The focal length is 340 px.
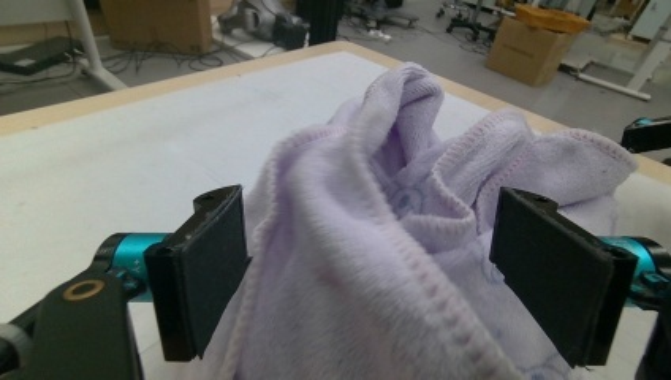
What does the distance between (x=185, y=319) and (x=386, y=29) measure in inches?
133.26

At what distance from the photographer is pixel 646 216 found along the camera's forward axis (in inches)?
11.66

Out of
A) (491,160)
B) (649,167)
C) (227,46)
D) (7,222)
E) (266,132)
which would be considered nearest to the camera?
(491,160)

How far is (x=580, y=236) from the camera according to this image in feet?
0.229

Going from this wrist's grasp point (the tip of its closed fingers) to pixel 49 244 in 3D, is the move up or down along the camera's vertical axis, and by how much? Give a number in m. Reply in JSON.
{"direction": "down", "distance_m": 0.024}

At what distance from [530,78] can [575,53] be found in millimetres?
1227

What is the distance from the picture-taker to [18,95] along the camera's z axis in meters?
1.481

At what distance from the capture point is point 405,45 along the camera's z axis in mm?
2788

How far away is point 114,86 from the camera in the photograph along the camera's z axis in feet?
4.968

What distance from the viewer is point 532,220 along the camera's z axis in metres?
0.083

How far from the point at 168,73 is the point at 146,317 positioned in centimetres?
199.6

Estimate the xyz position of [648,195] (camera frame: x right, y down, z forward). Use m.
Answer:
(0.297, 0.005, 0.324)

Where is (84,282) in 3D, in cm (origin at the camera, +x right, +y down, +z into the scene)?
(-4.8, 1.8, 6.5)

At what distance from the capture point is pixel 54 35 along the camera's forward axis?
5.811 ft

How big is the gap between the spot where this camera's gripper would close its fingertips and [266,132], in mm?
225

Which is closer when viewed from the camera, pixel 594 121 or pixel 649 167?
pixel 649 167

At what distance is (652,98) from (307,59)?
3293 millimetres

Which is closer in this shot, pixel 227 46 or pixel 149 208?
pixel 149 208

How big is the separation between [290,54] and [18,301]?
18.36 inches

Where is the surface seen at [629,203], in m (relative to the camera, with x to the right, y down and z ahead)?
(0.265, 0.012, 0.308)

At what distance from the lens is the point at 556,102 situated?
2.272m

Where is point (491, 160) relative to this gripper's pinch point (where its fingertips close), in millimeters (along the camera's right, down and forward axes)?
(55, -20, 30)

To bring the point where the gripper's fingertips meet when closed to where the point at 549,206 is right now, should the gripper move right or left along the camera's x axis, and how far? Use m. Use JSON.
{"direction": "right", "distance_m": 0.044}

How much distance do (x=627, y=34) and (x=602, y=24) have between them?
30.3 centimetres

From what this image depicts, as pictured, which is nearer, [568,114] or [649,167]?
[649,167]

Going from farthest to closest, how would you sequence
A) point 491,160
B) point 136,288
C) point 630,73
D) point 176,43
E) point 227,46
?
point 630,73, point 227,46, point 176,43, point 491,160, point 136,288

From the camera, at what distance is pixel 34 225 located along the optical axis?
20.4 centimetres
